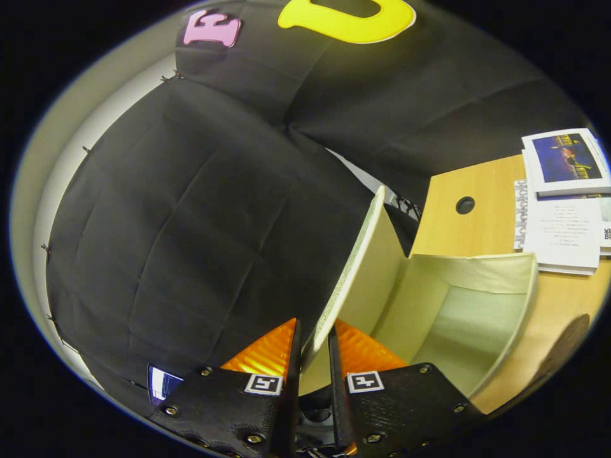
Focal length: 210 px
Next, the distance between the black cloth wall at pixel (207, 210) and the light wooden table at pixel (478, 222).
804 mm
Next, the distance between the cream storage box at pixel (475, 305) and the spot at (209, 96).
1123 mm
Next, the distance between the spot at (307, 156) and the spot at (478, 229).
679 mm
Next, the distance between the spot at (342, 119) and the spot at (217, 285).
794 mm
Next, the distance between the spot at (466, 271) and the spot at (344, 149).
714 mm
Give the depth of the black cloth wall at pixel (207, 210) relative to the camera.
671 mm
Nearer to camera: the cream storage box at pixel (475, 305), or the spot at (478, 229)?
The cream storage box at pixel (475, 305)
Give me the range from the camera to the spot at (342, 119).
630 mm
